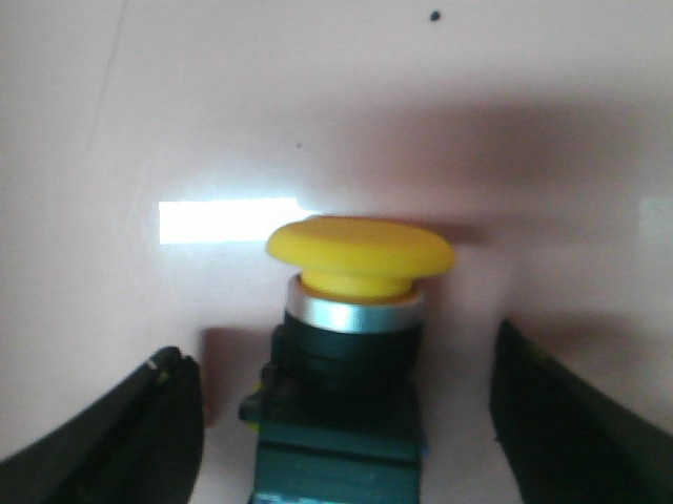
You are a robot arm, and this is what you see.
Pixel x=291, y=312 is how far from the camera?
about 10.5 centimetres

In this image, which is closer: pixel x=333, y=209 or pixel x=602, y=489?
pixel x=602, y=489

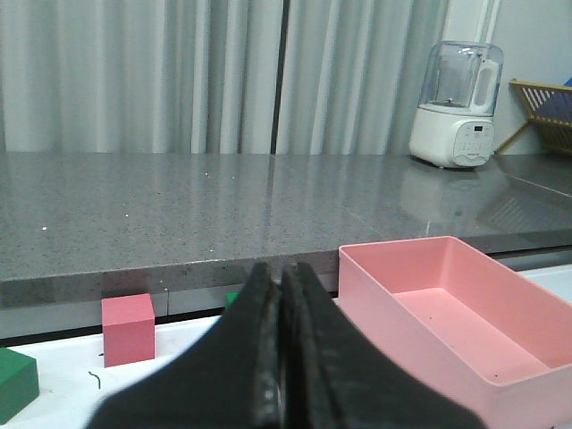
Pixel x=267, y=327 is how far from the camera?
about 8.8 centimetres

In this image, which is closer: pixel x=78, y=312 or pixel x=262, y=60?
pixel x=78, y=312

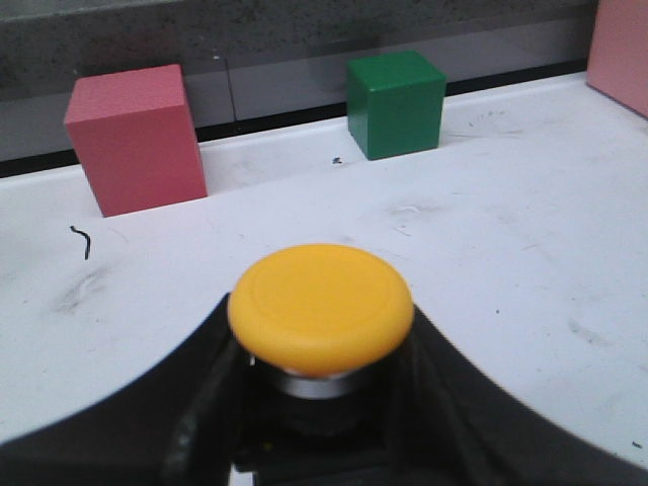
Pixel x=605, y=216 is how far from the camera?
about 26.1 centimetres

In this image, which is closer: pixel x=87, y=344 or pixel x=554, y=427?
pixel x=554, y=427

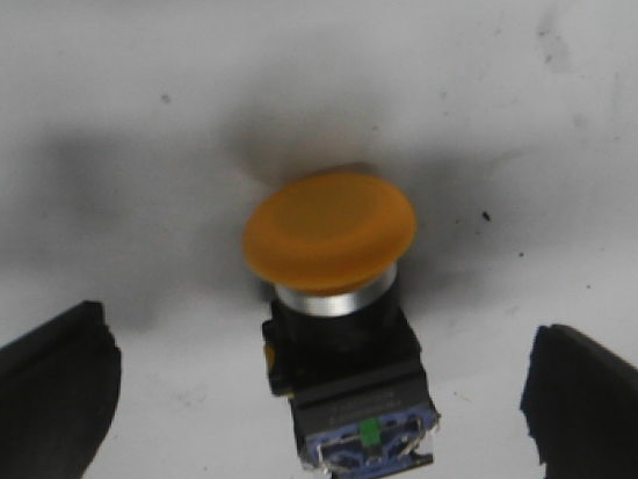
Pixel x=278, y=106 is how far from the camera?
about 12.6 centimetres

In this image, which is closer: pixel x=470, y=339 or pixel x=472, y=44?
pixel x=472, y=44

